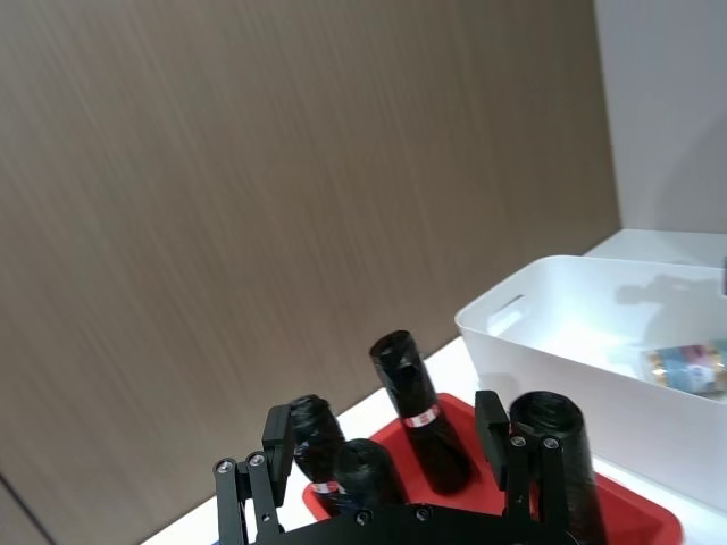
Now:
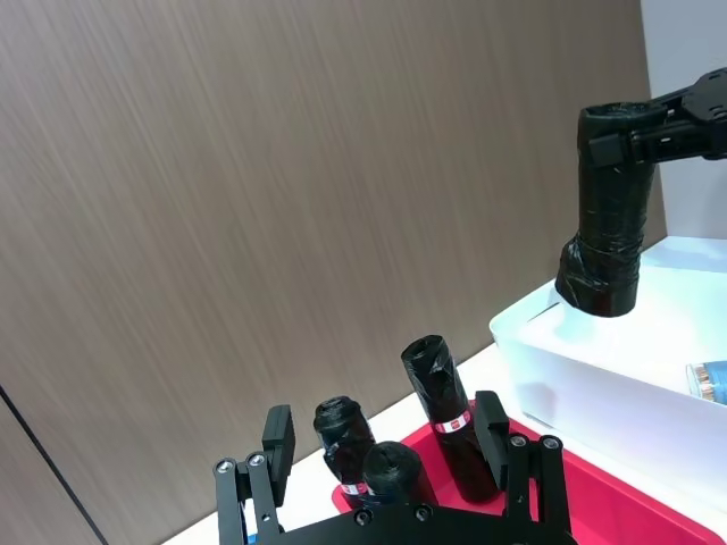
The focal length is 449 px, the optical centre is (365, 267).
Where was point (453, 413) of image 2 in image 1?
[422, 408]
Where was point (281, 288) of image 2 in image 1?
[245, 287]
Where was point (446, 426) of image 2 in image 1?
[415, 420]
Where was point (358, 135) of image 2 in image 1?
[322, 130]
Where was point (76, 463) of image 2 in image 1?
[27, 478]
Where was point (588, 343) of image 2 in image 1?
[551, 334]
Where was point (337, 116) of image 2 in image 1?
[300, 110]
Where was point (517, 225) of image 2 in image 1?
[481, 219]
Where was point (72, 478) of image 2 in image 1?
[22, 494]
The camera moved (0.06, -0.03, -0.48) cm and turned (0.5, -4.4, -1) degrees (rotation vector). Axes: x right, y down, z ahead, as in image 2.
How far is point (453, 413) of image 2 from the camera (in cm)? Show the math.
Match in image 1: (422, 408)
Lens distortion: small
Without the rotation = (422, 408) rotated by (-0.5, 4.4, 1) degrees = (455, 415)
Parallax in x = 455 − 453 = 2 px, too small to triangulate
Estimated depth ≈ 39.6 cm
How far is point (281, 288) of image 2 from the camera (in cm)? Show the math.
Match in image 1: (245, 287)
Lens distortion: small
Without the rotation = (245, 287) rotated by (-0.5, 4.4, 1) degrees = (281, 289)
Parallax in y = 289 − 288 = 1 px, too small to triangulate
Estimated depth ≈ 53.3 cm
